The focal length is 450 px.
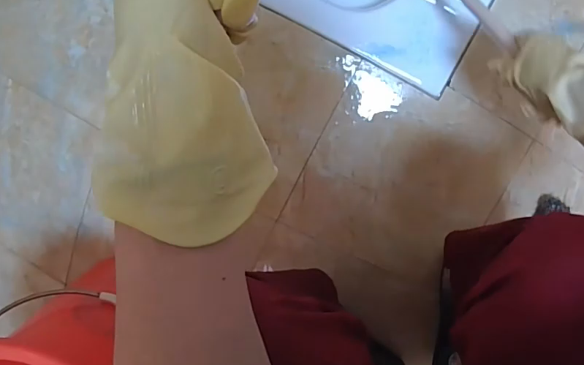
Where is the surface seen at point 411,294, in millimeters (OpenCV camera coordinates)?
(192, 185, 707)

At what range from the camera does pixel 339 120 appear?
654 mm

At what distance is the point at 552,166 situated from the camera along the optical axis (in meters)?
0.652

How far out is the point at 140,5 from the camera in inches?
7.95

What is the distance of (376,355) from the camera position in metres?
0.720

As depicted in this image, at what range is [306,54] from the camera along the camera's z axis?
0.631 meters

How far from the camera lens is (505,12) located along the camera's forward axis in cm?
59.1

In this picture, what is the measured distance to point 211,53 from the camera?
0.213 m

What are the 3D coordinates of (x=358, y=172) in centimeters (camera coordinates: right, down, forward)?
(9.9, -1.5, 66.9)

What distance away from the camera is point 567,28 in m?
0.589

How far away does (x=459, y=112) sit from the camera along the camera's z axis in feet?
2.114
